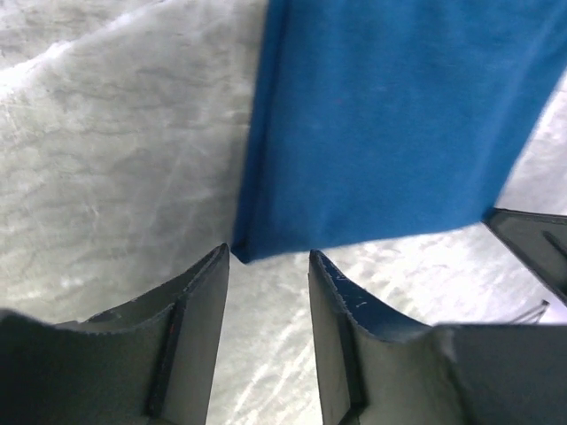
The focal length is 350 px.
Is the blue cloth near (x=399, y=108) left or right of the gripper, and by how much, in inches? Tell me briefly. 2.4 inches right or so.
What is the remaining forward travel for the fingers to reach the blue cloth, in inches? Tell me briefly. 2.6 inches in the pointing direction.
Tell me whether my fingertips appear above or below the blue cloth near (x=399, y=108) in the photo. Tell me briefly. In the photo, the fingertips are below the blue cloth near (x=399, y=108).
